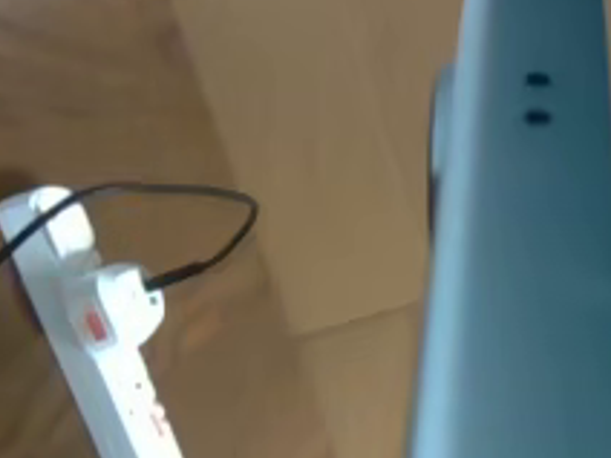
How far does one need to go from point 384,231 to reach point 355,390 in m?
0.183

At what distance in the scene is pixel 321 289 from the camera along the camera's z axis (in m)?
1.041

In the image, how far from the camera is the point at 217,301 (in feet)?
2.926

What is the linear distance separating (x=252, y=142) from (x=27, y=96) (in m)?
0.359

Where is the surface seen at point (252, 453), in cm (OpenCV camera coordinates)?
(-4.6, 20.0, 84.5)

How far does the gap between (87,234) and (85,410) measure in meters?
0.111

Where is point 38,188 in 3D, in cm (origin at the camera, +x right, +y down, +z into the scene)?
(-15.9, -2.2, 63.3)

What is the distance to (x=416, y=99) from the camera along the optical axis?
0.975 metres

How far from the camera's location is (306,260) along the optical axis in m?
1.040

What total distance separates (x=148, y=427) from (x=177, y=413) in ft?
0.349

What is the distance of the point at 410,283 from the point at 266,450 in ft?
0.811

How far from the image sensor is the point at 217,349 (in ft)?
2.802

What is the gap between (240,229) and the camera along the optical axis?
1009 mm

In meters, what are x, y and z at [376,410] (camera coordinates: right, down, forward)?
(0.079, 0.203, 1.048)

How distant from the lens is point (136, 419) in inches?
24.66

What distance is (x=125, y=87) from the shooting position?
0.859m

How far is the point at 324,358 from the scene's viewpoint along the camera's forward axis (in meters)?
1.049
